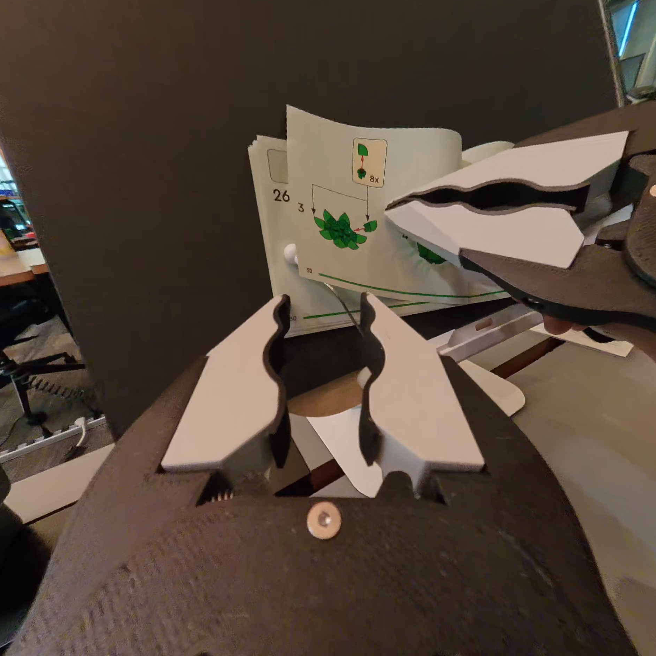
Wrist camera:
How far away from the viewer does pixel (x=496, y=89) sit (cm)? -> approx. 20.5 cm
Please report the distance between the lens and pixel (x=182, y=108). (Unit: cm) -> approx. 13.4 cm
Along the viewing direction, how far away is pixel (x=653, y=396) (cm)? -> approx. 29.9 cm
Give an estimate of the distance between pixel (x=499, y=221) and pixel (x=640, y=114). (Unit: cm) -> approx. 6.0 cm
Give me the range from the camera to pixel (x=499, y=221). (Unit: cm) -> approx. 12.3 cm
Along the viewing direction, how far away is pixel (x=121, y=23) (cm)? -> approx. 12.5 cm
